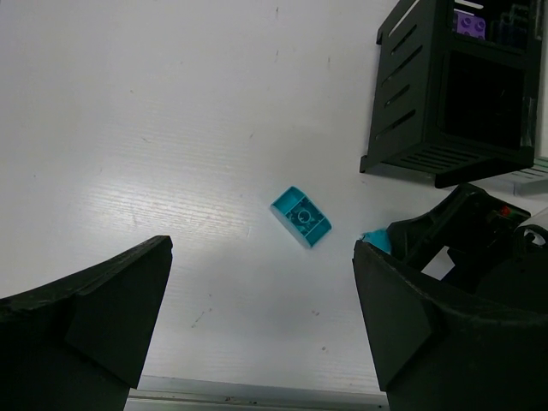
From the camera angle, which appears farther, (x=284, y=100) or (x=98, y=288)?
(x=284, y=100)

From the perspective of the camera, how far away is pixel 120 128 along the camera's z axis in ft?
1.195

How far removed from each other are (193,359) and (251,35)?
0.371 m

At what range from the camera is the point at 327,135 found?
0.399m

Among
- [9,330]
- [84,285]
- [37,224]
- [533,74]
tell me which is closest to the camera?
[9,330]

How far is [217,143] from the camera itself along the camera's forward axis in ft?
1.241

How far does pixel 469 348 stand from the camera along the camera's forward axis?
61 mm

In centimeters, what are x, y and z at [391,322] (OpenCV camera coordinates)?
(3.6, 3.5, 10.1)

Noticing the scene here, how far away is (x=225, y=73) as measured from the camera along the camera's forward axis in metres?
0.388

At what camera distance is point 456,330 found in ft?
0.216

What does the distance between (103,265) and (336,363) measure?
334 millimetres

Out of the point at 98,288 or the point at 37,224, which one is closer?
the point at 98,288

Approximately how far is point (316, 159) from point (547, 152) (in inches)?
8.50

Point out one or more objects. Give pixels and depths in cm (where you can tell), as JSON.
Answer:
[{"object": "long teal brick", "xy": [378, 241]}, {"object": "purple lego", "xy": [469, 24], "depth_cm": 34.3}]

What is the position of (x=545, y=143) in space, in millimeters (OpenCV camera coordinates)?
(238, -57, 292)

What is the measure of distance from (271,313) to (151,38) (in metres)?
0.338

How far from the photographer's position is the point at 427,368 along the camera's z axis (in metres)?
0.078

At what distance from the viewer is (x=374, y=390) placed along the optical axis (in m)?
0.378
